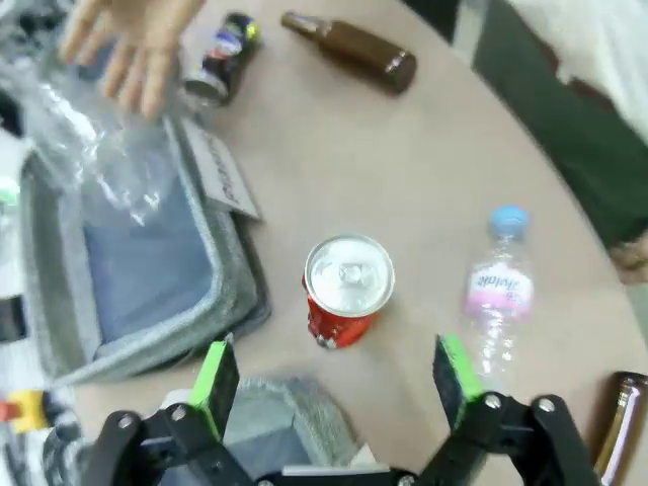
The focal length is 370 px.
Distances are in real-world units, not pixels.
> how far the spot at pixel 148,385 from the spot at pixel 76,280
0.141 metres
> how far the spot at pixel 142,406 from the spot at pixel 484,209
0.392 metres
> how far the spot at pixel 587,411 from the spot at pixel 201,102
0.550 metres
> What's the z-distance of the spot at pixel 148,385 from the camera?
0.323 metres
